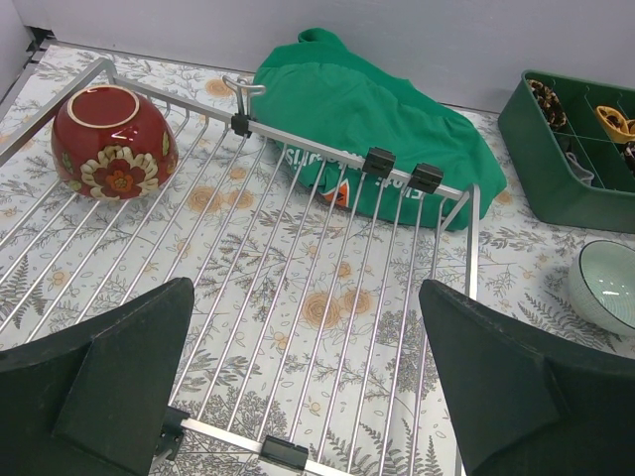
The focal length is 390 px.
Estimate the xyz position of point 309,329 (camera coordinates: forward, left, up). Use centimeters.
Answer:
(38.1, 0.1, -8.6)

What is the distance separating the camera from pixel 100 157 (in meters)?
0.333

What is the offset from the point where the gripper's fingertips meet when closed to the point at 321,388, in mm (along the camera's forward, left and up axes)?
(203, -13, -115)

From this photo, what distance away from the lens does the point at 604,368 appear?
0.219ft

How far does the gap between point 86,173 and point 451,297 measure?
0.334 meters

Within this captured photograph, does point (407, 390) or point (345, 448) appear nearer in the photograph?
point (345, 448)

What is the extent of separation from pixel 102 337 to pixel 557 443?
0.094 meters

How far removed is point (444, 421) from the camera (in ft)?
1.170

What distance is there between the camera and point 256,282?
398mm

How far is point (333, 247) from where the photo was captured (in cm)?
43.8

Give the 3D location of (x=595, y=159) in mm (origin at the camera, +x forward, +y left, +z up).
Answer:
(549, -409, 118)

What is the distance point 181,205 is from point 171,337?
1.046 feet

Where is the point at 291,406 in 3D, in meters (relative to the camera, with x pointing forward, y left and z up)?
(0.340, 0.016, -0.144)

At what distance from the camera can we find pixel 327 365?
1.198ft

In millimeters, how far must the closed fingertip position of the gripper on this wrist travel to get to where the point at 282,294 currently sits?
251

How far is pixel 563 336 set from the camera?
431 mm

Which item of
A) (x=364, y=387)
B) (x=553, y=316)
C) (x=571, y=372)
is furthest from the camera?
(x=553, y=316)

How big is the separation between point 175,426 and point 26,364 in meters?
0.216

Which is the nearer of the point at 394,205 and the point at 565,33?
the point at 394,205

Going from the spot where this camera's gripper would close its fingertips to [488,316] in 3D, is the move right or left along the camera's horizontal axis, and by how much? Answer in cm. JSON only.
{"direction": "right", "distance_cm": 4.9}

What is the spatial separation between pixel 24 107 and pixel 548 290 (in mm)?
670

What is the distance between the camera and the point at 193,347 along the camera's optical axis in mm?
348

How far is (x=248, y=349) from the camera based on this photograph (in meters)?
0.360

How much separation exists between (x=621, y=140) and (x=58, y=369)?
700mm

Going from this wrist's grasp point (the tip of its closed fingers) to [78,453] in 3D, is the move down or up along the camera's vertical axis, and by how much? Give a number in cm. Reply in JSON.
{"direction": "down", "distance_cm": 2.5}

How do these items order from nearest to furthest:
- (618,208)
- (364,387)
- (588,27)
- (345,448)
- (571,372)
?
(571,372) → (345,448) → (364,387) → (618,208) → (588,27)
